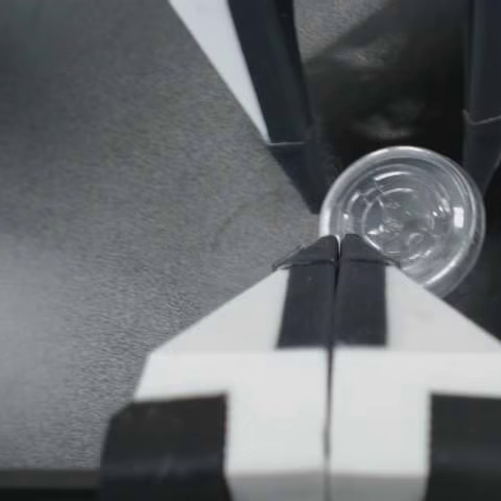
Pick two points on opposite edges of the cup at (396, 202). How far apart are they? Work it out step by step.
Real size ≈ 4.4 cm
Opposite edges: (342, 174), (481, 247)
Size in the image = √((481 - 342)² + (247 - 174)²) = 157 px
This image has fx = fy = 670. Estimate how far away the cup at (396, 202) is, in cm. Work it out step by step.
Distance from the camera = focal length · real size / size in the image = 670 · 4.4 / 157 = 18.8 cm
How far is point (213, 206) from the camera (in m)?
0.244
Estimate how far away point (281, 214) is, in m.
0.233
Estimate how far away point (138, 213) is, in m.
0.255
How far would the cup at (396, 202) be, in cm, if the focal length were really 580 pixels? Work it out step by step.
Distance from the camera = focal length · real size / size in the image = 580 · 4.4 / 157 = 16.3 cm
